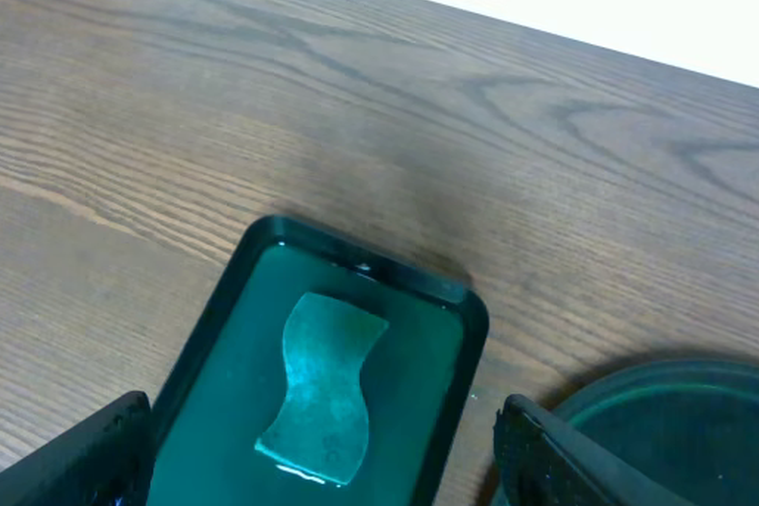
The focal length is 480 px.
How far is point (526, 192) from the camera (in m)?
0.42
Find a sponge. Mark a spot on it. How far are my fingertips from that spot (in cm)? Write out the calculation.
Where the fingertips would meet: pixel (320, 419), depth ~ 9.5 cm
Sponge: pixel (324, 381), depth ~ 32.6 cm
Forward = object depth - fingertip depth = 32.6 - 9.5 = 23.1 cm
Right of the fingertips ~ 0.1 cm
Down from the fingertips ~ 5.5 cm
Straight-line distance = sqrt(forward**2 + right**2 + down**2) = sqrt(23.1**2 + 0.1**2 + 5.5**2) = 23.7 cm
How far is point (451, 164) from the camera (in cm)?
42.7
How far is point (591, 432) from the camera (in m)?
0.33
